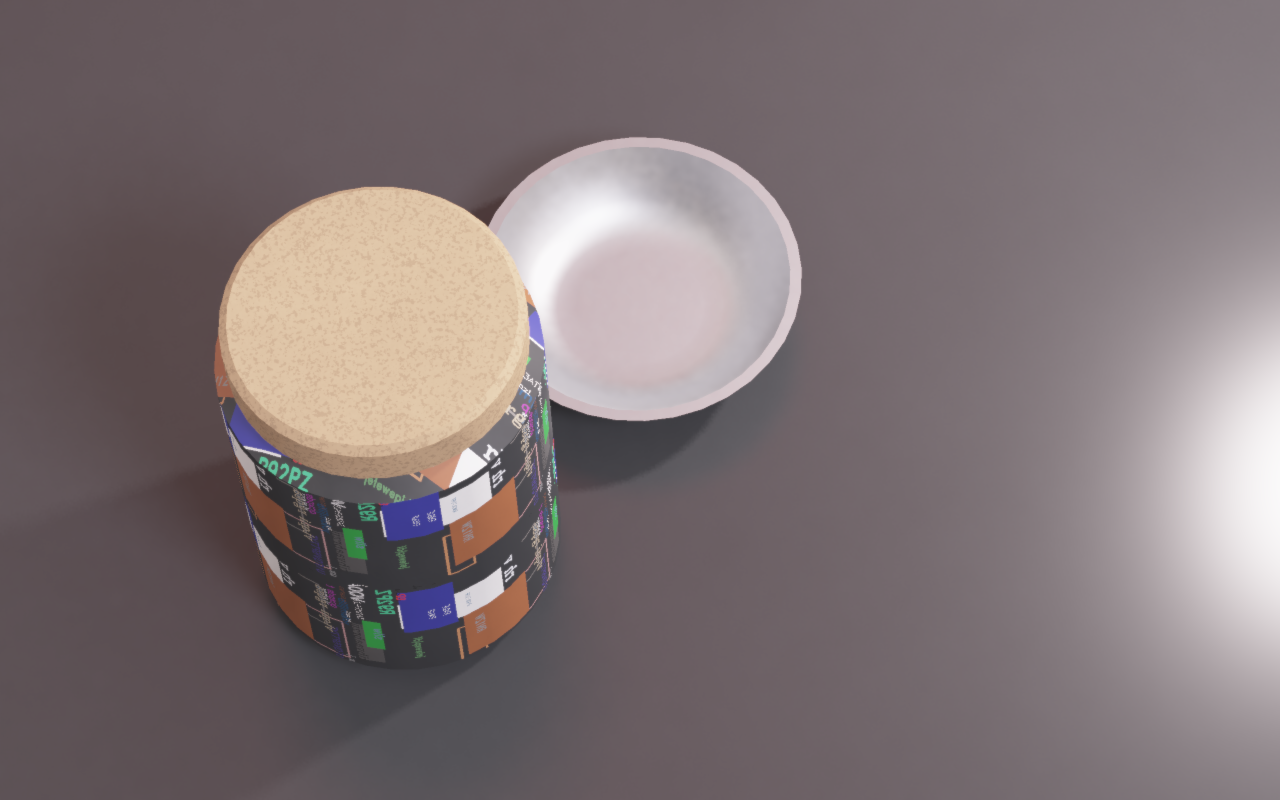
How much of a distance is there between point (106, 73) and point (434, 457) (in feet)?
0.777

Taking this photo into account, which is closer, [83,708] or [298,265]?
[298,265]

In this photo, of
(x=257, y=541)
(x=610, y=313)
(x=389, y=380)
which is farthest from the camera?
(x=610, y=313)

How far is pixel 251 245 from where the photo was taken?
923mm

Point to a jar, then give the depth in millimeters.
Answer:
(391, 426), 898 millimeters

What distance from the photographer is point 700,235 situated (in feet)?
3.461

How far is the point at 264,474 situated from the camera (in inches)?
36.25

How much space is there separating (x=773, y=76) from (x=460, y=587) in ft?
0.662

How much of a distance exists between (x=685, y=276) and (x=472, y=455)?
15.4 centimetres

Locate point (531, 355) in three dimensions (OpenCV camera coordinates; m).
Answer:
(-0.026, -0.011, 0.925)

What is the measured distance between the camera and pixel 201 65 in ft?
3.578

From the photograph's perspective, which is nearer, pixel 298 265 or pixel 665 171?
pixel 298 265

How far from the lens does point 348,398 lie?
90.2 cm

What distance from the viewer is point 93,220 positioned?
1.068m

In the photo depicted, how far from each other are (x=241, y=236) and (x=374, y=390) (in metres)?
0.174

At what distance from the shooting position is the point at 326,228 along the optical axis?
3.029 ft

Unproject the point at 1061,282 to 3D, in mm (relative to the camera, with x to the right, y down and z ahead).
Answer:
(114, -32, 1051)

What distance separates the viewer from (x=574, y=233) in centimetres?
105.5
